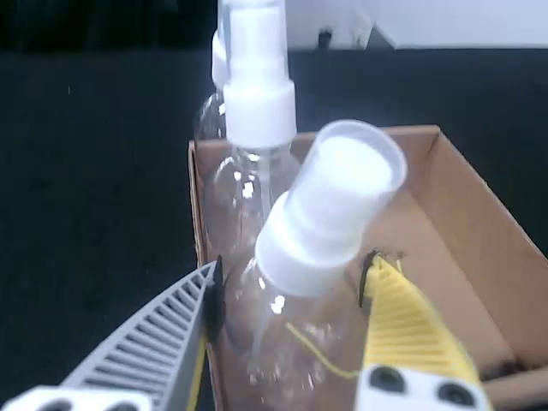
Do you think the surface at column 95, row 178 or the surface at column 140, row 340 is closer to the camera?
The surface at column 140, row 340

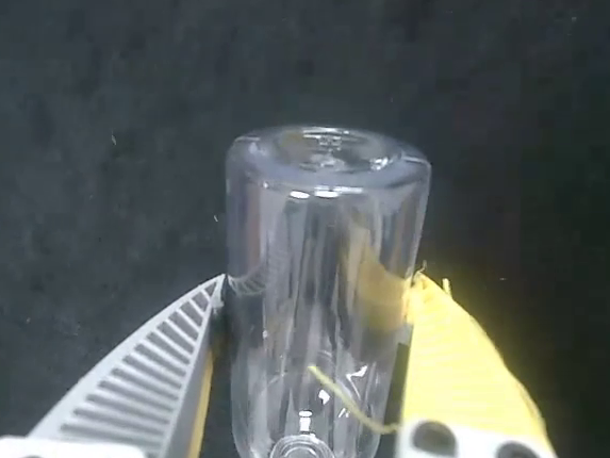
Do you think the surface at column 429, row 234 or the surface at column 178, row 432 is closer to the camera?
The surface at column 178, row 432

